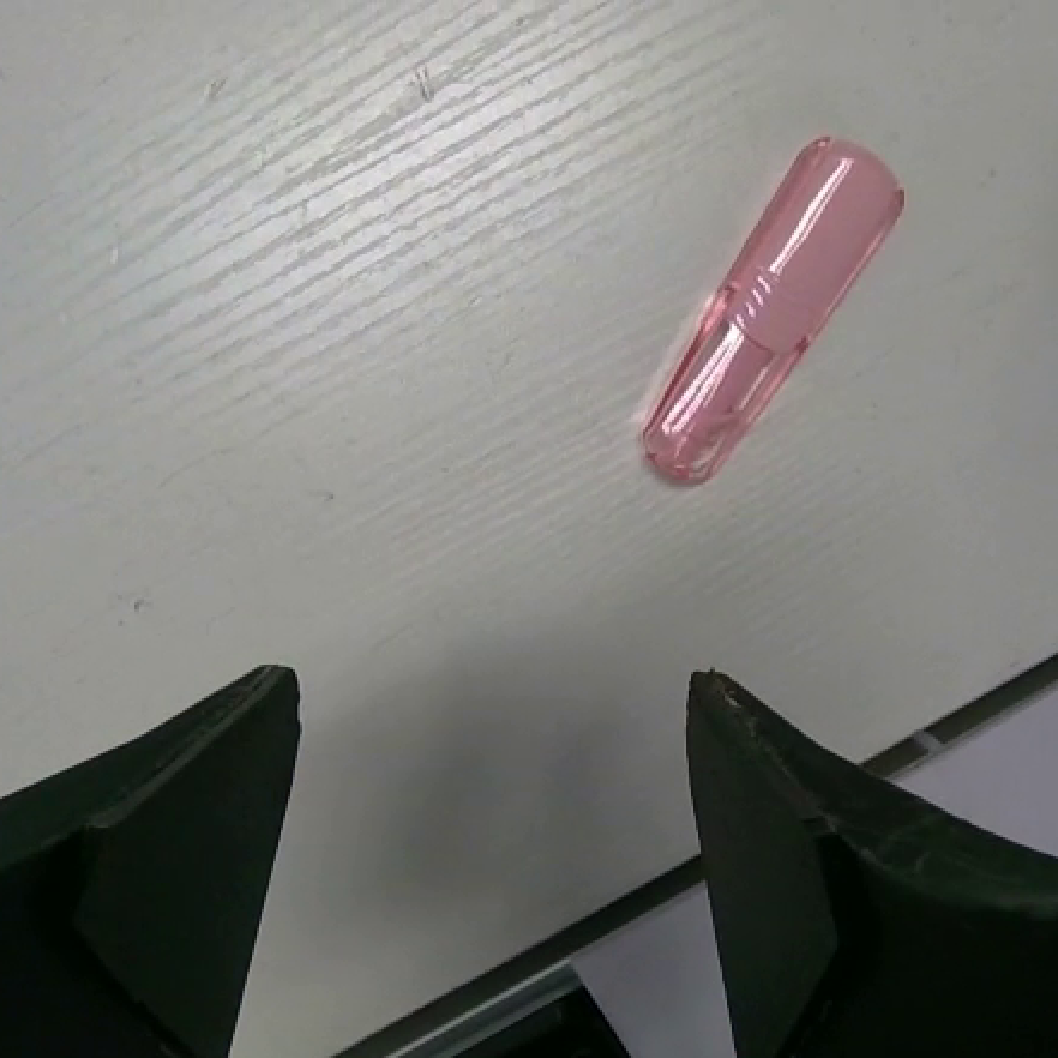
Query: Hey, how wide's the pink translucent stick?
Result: 0.027 meters or so.
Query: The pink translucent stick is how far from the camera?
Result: It's 0.220 meters away.
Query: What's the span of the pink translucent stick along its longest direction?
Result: Roughly 0.088 meters.
